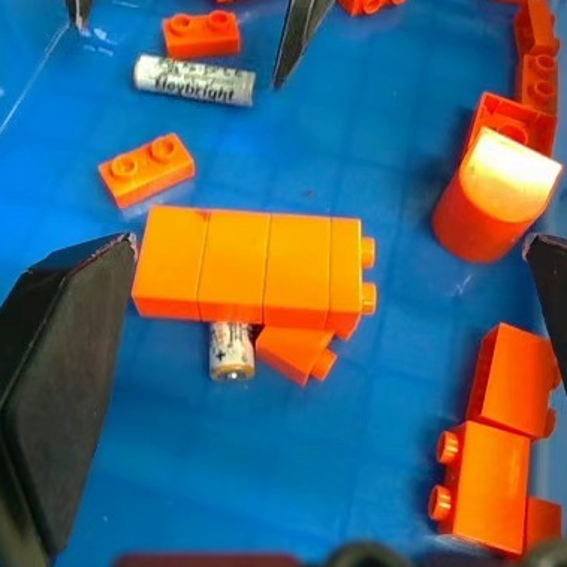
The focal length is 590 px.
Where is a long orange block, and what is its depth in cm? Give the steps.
Pixel: (247, 265)
Endpoints: (228, 320), (238, 211)
Size in pixels = sqrt((238 - 228)^2 + (320 - 211)^2) = 109 px
Physical size: about 3.2 cm
Distance from the camera = focal length * physical size / size in pixels = 590 * 3.2 / 109 = 17.3 cm
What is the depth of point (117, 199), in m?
0.198
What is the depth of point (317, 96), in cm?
23.5
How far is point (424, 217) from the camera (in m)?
0.211
